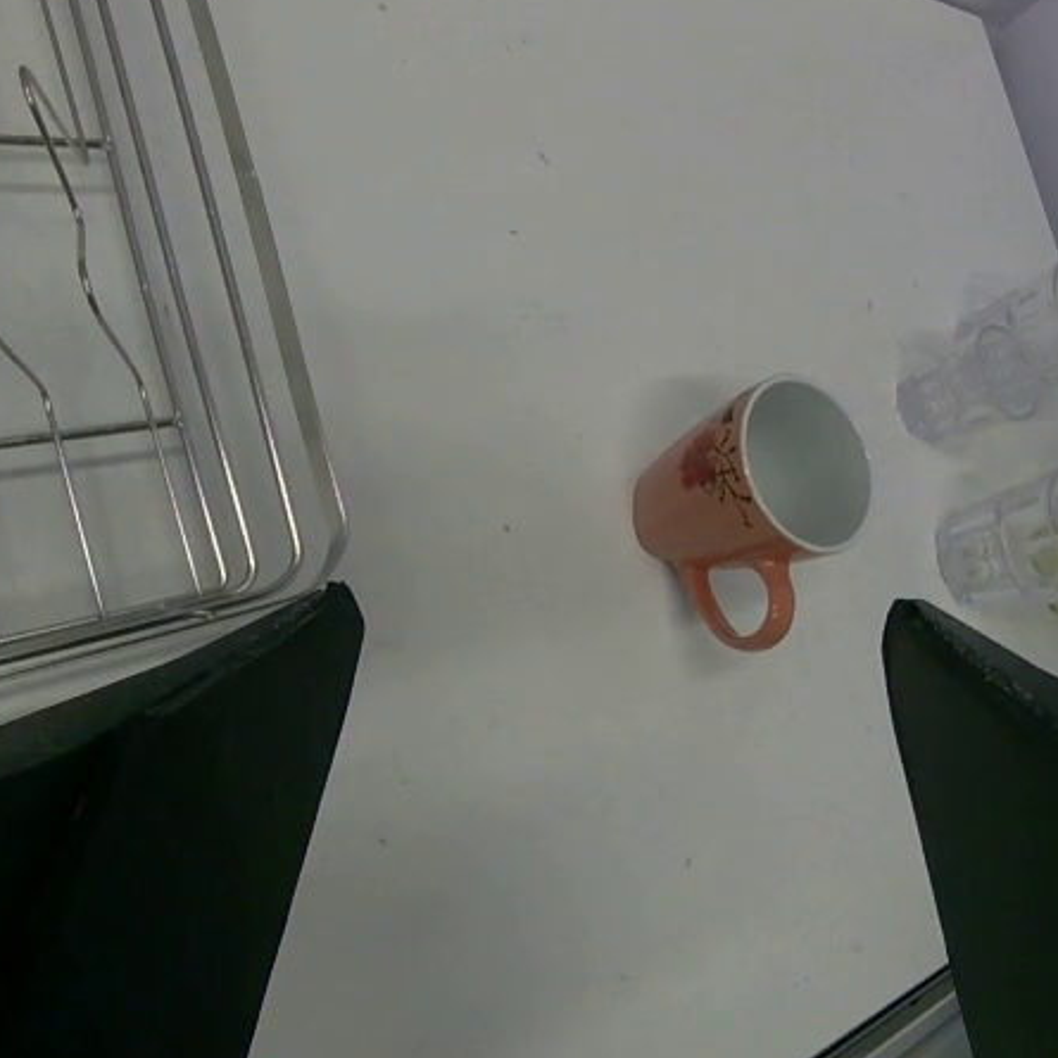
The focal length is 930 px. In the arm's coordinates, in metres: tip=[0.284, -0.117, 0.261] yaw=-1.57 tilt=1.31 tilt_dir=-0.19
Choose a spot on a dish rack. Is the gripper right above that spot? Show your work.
Dish rack: pixel (117, 479)
Going straight down, the gripper lands at: (247, 747)
Error right in the image ~ -0.061 m
Error up in the image ~ 0.091 m
Image right, in the arm's axes = (cos(yaw), sin(yaw)) = (cos(-1.57), sin(-1.57)) = (0.001, -1.000)
Image up, in the arm's axes = (-sin(yaw), cos(yaw)) = (1.000, 0.001)
Move = error right * image right + error up * image up = -0.061 * (0.001, -1.000) + 0.091 * (1.000, 0.001) = (0.091, 0.061) m
Target = tip + move = (0.284, -0.117) + (0.091, 0.061) = (0.375, -0.056) m
Length of the move = sqrt(0.091**2 + 0.061**2) = 0.110 m
Lined up (within 0.02 m)? 0.110 >= 0.02, so no
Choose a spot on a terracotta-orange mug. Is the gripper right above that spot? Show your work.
Terracotta-orange mug: pixel (804, 483)
Going straight down, the gripper lands at: (247, 747)
Error right in the image ~ 0.215 m
Error up in the image ~ 0.133 m
Image right, in the arm's axes = (cos(yaw), sin(yaw)) = (cos(-1.57), sin(-1.57)) = (0.001, -1.000)
Image up, in the arm's axes = (-sin(yaw), cos(yaw)) = (1.000, 0.001)
Move = error right * image right + error up * image up = 0.215 * (0.001, -1.000) + 0.133 * (1.000, 0.001) = (0.133, -0.215) m
Target = tip + move = (0.284, -0.117) + (0.133, -0.215) = (0.417, -0.332) m
Length of the move = sqrt(0.133**2 + (-0.215)**2) = 0.253 m
Lined up (within 0.02 m)? 0.253 >= 0.02, so no
